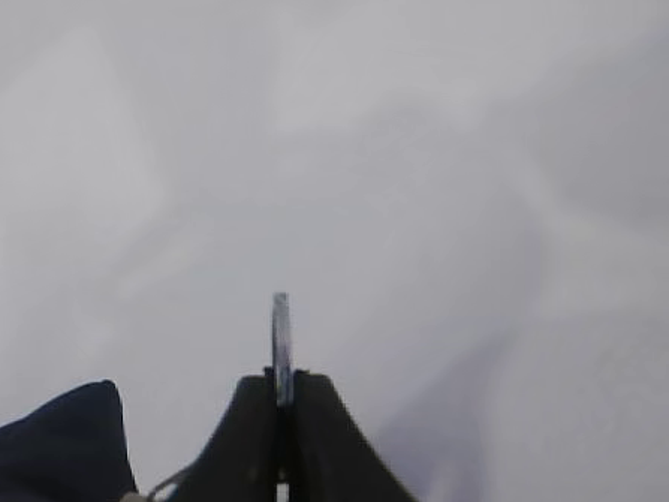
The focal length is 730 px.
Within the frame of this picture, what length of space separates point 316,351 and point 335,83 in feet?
0.555

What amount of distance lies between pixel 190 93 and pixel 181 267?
0.127 metres

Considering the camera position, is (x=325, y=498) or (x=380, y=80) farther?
(x=380, y=80)

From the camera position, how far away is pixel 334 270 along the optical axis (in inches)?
15.35

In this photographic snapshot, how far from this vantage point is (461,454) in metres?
0.330

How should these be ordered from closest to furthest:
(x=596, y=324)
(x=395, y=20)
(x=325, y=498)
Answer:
(x=325, y=498)
(x=596, y=324)
(x=395, y=20)

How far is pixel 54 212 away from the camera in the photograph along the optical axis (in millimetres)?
467

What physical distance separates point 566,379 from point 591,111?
143mm

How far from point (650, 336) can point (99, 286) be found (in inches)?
11.56

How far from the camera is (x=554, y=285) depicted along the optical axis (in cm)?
35.1

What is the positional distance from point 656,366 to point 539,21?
20.4cm

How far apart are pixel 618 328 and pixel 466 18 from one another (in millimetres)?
206

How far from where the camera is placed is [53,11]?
1.842 feet

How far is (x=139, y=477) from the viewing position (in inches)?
14.34

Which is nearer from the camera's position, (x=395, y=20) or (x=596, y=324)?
(x=596, y=324)

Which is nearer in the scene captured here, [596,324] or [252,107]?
[596,324]

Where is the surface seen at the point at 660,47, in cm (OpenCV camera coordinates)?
(16.6, -10.4, 39.2)

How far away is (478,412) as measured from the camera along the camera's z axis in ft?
1.102

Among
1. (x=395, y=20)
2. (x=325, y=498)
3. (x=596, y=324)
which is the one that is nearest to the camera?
(x=325, y=498)

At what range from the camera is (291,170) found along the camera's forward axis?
0.427 metres

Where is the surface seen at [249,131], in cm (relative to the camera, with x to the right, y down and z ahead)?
(-5.2, -7.4, 45.0)

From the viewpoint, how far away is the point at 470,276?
36.5 cm

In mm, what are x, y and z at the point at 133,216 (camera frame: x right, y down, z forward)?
(-124, -21, 446)
